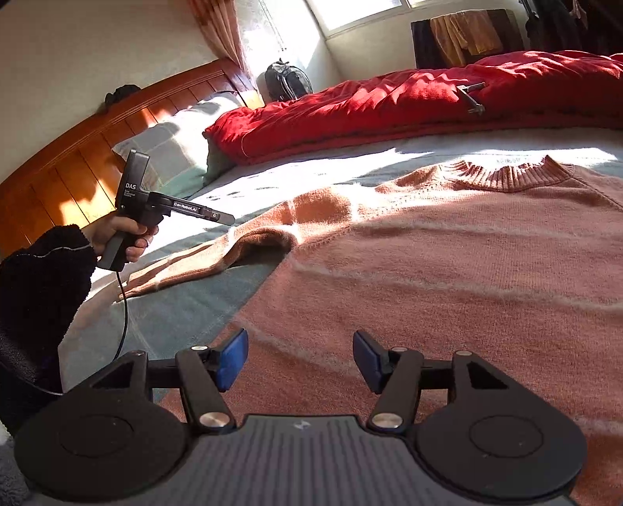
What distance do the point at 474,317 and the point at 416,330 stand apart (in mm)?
43

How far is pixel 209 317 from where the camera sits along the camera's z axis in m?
0.317

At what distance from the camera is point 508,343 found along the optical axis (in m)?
0.147

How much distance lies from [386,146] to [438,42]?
121.0 centimetres

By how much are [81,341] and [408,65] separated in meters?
2.438

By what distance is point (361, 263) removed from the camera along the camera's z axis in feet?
0.917

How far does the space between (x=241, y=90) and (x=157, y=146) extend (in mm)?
682

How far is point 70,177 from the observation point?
832 mm

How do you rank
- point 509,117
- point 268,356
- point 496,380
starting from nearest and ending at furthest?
point 496,380 → point 268,356 → point 509,117

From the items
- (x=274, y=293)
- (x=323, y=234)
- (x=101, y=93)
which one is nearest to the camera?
(x=274, y=293)

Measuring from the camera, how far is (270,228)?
1.227 feet

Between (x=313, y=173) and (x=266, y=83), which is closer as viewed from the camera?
(x=313, y=173)

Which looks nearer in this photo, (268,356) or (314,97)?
(268,356)

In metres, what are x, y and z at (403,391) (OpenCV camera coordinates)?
(0.025, 0.036, 0.068)

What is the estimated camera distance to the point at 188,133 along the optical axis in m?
1.066

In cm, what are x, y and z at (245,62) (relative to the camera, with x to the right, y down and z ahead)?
(-37.5, -112.6, 141.8)

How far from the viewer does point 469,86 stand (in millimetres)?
518

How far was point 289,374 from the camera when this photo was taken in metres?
0.205

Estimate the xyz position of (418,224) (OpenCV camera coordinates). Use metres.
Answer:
(0.114, -0.031, 0.297)

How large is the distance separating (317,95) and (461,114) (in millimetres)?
770

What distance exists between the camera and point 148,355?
0.976ft

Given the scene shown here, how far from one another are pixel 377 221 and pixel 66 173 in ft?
3.869

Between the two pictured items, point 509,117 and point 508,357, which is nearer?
point 508,357
